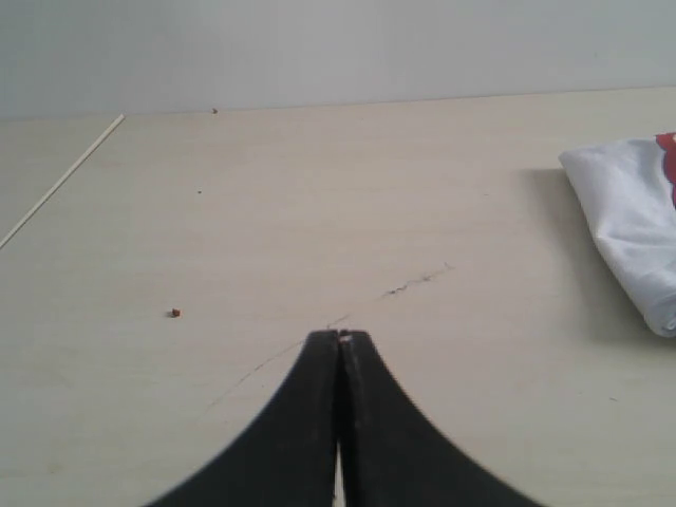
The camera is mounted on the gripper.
Q: How much greater is the camera distance to the surface at (184, 172) than to the surface at (637, 400), in centimeters? No need to be exact. Just the number.
A: 26
Q: Relative to the camera, is the surface at (447, 435) farther off than the surface at (615, 283)?
A: No
Q: What depth would a depth sensor at the camera report for the surface at (331, 226), in centimeters? No need to be exact. Just the number.
A: 46
Q: Compared with the surface at (255, 474), is the surface at (649, 29) farther from the camera?
A: Yes
Q: Length of the straight line joining the surface at (637, 400) and the surface at (255, 474), in centimeters? No need to be exact. Just the number.
A: 30
Q: Can you estimate how far the surface at (649, 29) is from the surface at (331, 226), in centimeters? No need to be exact. Just the number.
A: 46
